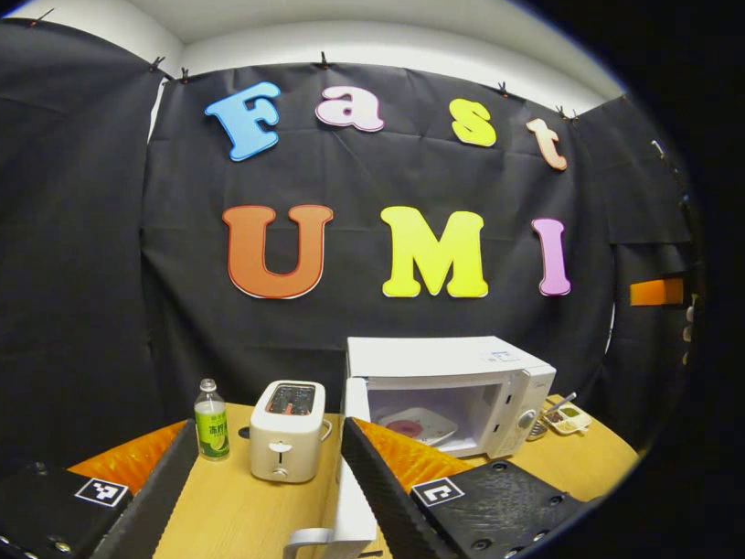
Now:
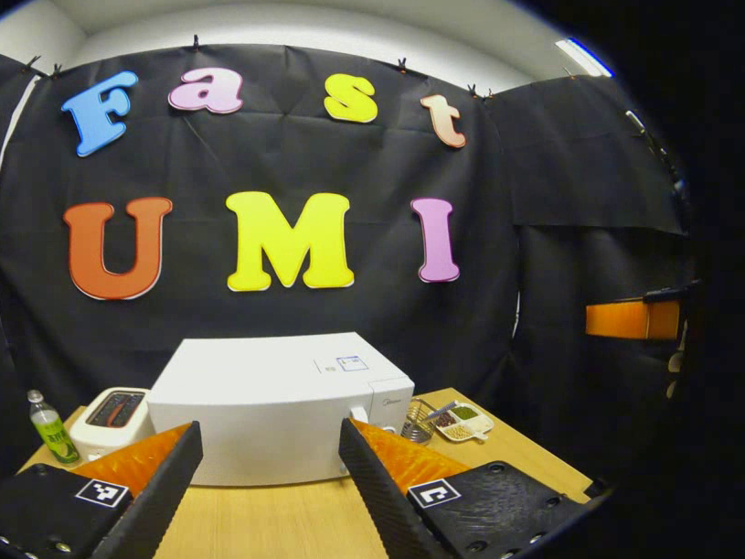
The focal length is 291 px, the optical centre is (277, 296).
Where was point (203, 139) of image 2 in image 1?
[355, 154]
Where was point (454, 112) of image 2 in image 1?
[554, 136]
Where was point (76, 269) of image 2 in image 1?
[235, 267]
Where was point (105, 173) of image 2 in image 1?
[261, 178]
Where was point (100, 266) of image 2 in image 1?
[260, 266]
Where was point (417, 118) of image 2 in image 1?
[526, 142]
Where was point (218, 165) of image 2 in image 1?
[371, 179]
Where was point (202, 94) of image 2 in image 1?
[346, 112]
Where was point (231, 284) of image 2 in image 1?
[386, 290]
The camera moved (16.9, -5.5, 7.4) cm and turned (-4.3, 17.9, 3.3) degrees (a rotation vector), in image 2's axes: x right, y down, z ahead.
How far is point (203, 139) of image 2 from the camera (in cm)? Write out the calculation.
Same point in image 1: (355, 154)
Lens distortion: too large to triangulate
Depth ~ 68.2 cm
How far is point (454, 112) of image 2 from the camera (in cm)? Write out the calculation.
Same point in image 1: (554, 136)
Lens distortion: too large to triangulate
Depth ~ 76.6 cm
